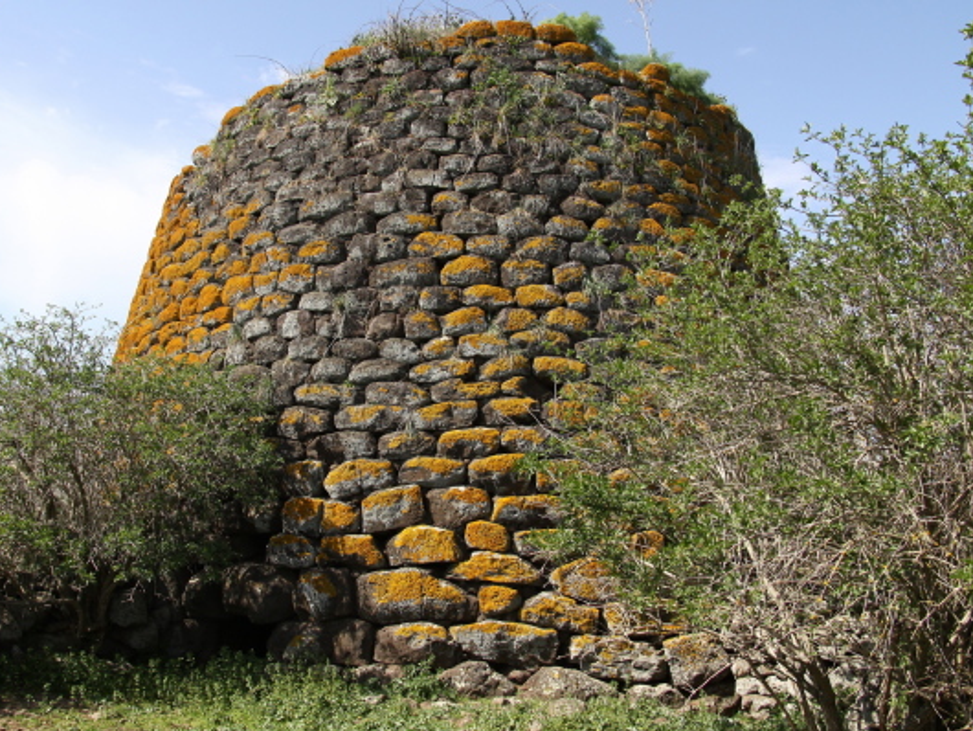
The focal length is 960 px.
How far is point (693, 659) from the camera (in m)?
4.750
